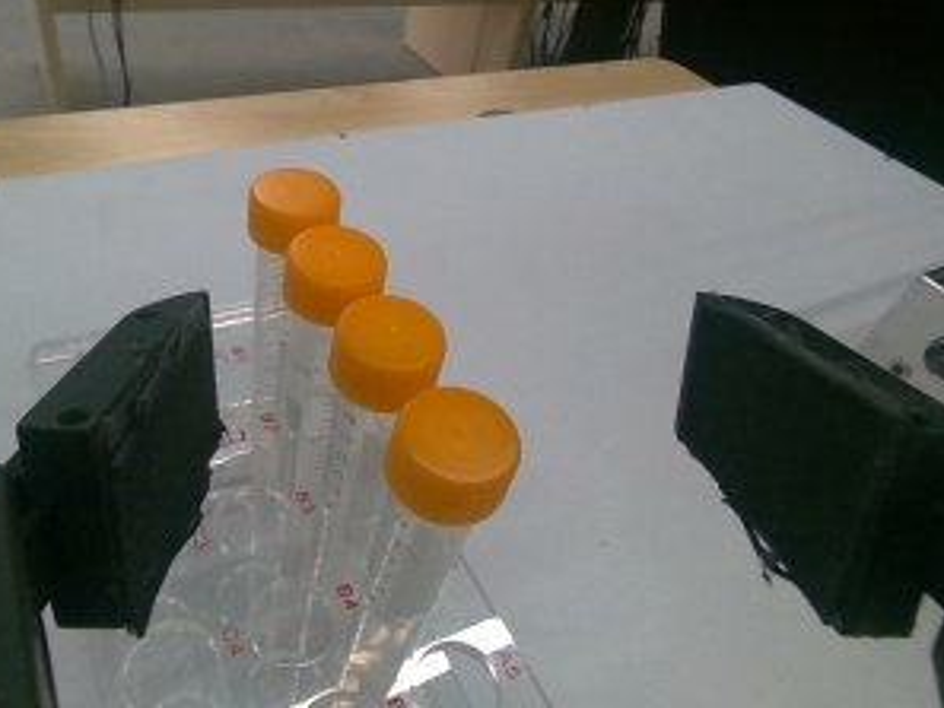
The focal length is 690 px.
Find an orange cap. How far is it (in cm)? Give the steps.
Position in the image: (449, 465)
Opposite edges: (432, 518), (473, 394)
Apparent size = √((473 − 432)² + (518 − 394)²) = 131 px
Real size ≈ 2.1 cm
Depth = focal length × real size ÷ apparent size = 690 × 2.1 ÷ 131 = 11.1 cm
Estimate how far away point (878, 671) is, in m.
0.22
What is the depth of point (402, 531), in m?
0.12
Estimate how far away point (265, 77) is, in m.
2.03
